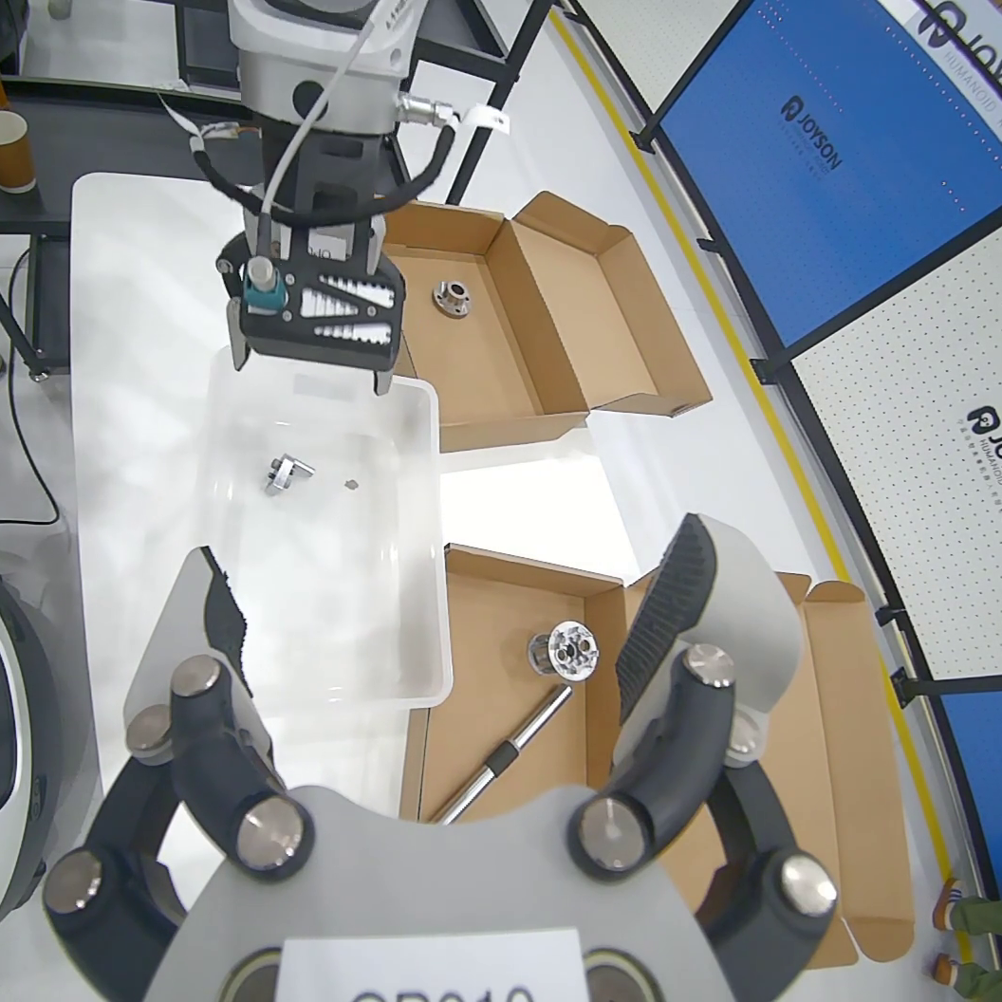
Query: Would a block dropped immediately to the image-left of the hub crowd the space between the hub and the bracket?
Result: yes
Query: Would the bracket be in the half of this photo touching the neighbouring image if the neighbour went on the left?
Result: yes
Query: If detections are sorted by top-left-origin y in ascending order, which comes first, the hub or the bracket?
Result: the bracket
